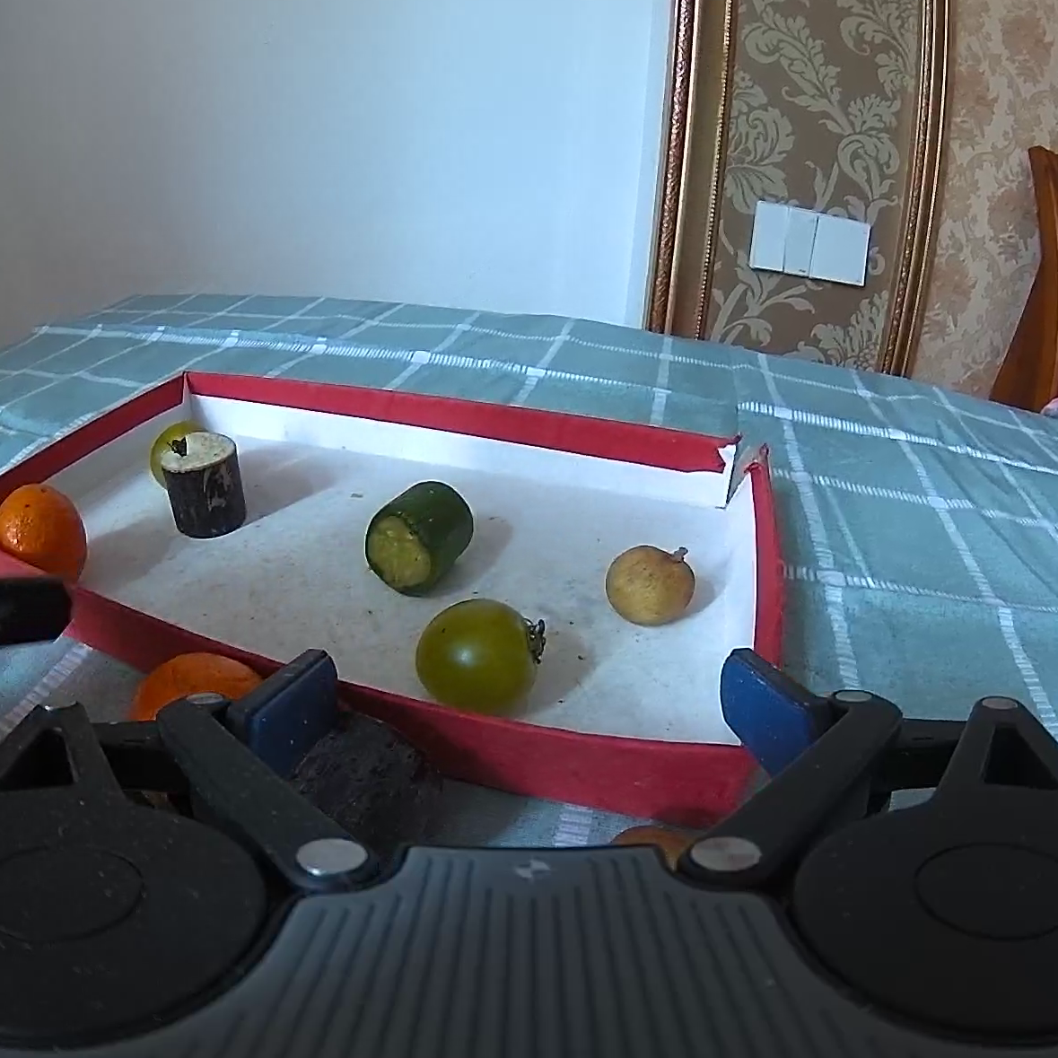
Question: If the box drawn around the small brown round fruit at x=649, y=582 is expanded until it covers the green tomato at x=479, y=651 too, which vertical edge of the box stays where it was, the left or right one?
[1] left
[2] right
Answer: [2]

Question: Looking at this photo, which side of the small brown round fruit at x=649, y=582 holds the green tomato at x=479, y=651, left or right?
[1] right
[2] left
Answer: [2]

